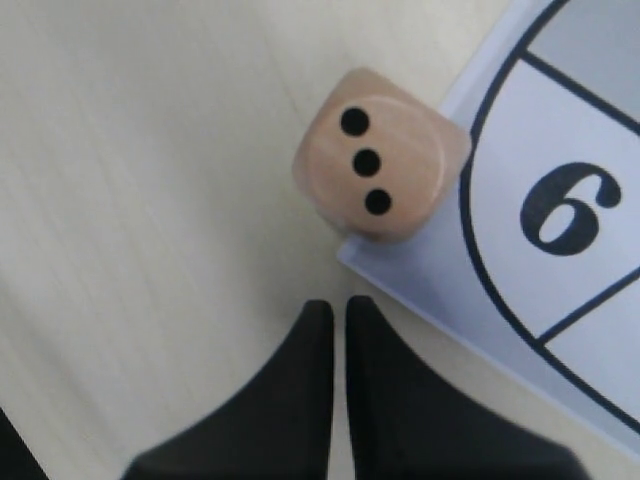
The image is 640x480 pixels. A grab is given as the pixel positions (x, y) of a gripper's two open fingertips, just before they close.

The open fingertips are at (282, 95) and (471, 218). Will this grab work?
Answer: Yes

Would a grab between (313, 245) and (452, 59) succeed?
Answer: Yes

